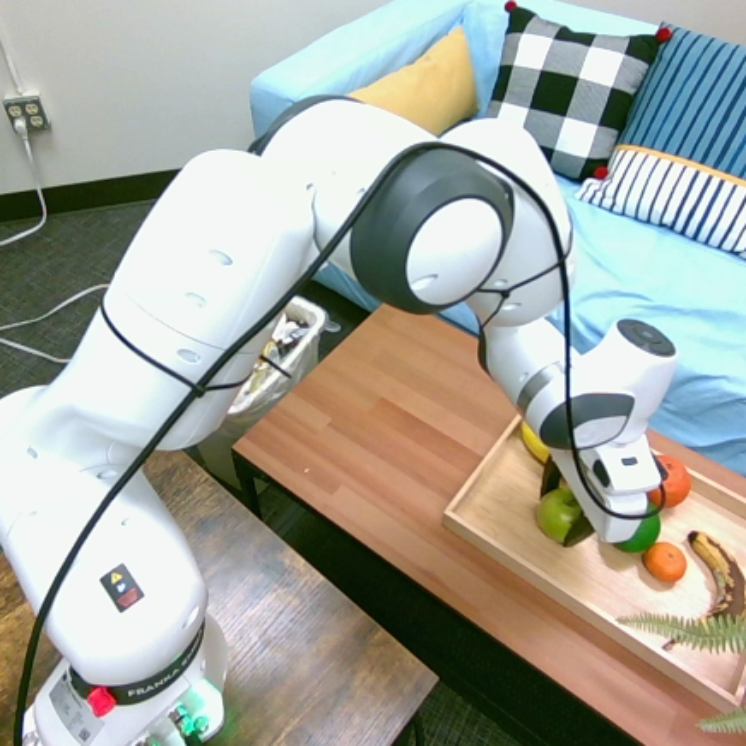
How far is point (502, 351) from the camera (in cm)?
77.4
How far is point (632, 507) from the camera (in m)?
0.779
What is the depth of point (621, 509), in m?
0.777
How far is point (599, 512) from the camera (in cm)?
82.2
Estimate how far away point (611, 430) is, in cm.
72.2
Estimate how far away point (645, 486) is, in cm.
76.9
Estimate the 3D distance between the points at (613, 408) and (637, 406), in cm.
3.7
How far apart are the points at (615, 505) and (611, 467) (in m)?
0.044
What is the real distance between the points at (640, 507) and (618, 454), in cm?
6.5
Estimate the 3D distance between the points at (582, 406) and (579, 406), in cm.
0.3
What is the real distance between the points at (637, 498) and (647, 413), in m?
0.104
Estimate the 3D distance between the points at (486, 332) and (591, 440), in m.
0.159
